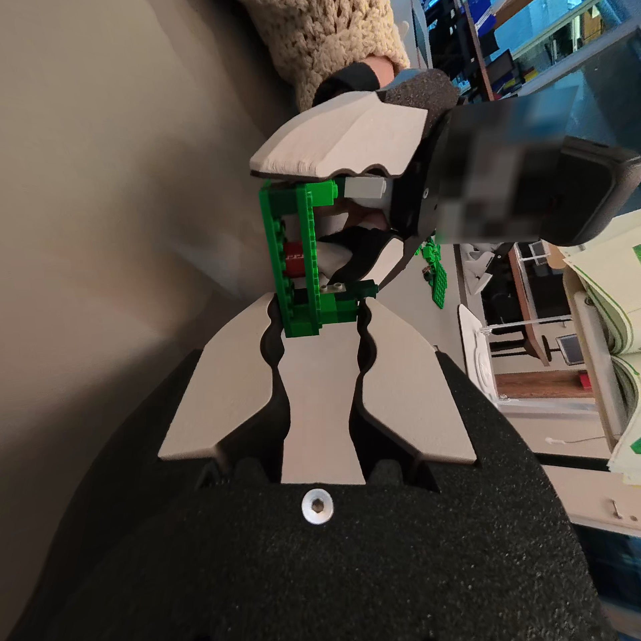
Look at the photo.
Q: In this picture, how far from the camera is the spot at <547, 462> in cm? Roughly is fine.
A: approx. 120 centimetres
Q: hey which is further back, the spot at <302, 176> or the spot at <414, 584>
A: the spot at <302, 176>
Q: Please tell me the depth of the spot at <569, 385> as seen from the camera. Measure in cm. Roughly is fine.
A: approx. 194 centimetres
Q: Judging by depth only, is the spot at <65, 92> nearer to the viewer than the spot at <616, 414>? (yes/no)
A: yes
